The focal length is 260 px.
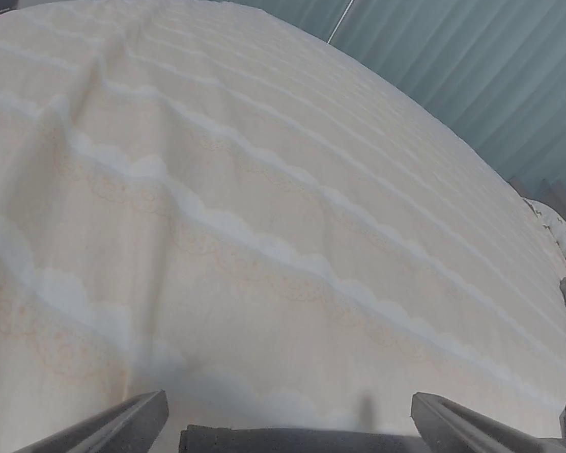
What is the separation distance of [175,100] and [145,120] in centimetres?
4.6

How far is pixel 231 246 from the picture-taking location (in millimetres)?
132

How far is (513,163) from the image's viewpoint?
1281 millimetres

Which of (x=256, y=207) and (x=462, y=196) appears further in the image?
(x=462, y=196)

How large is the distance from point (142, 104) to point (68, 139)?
67mm

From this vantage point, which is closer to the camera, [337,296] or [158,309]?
[158,309]

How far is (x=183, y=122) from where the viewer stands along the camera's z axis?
7.01 inches

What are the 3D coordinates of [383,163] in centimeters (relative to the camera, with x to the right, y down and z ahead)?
(11.6, -7.6, 29.7)

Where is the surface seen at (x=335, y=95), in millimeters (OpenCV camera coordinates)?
(82, -211, 403)

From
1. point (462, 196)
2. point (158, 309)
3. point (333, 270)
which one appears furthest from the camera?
point (462, 196)

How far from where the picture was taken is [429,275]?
0.641 ft

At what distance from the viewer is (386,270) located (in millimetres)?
174

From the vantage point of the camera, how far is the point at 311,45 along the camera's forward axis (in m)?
0.695

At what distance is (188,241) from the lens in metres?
0.121

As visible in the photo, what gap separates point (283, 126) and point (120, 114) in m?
0.139

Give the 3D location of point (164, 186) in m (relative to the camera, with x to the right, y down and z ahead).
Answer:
(-0.059, -0.021, 0.128)

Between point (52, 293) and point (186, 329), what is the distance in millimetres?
56

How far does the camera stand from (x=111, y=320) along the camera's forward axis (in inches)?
3.33

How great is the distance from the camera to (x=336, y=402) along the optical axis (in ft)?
0.326

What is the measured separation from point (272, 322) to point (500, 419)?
197mm

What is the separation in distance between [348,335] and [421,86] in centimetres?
152.0

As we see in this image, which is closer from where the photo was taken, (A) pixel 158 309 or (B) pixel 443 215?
(A) pixel 158 309

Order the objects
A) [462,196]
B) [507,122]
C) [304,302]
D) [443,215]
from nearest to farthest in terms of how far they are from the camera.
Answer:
1. [304,302]
2. [443,215]
3. [462,196]
4. [507,122]
